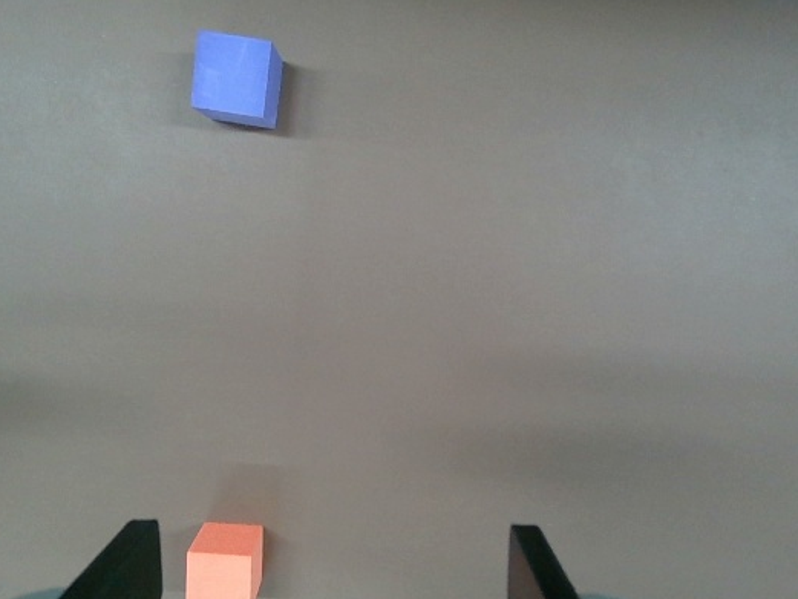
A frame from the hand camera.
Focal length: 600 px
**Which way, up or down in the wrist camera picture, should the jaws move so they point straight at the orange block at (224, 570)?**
Down from the camera's view.

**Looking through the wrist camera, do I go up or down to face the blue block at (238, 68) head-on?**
The answer is up.

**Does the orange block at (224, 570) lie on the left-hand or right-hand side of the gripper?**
Left, no doubt.

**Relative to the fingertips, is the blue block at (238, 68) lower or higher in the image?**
The blue block at (238, 68) is higher in the image.

